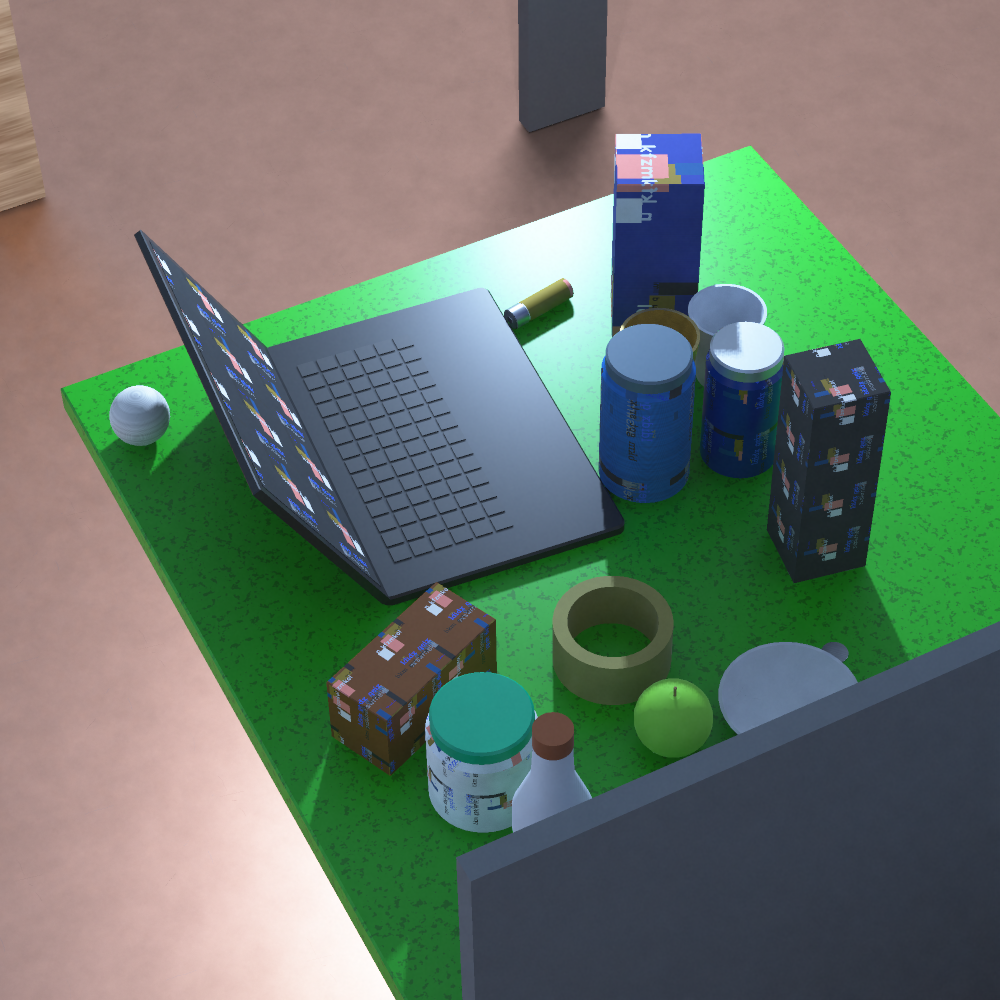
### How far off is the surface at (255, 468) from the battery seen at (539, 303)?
About 0.46 meters

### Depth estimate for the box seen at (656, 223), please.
About 2.23 meters

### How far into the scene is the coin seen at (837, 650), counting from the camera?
About 2.09 meters

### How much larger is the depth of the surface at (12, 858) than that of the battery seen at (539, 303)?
About 0.52 meters

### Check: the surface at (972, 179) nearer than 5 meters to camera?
Yes

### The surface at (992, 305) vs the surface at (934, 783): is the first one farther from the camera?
Yes

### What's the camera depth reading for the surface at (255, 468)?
About 2.00 meters

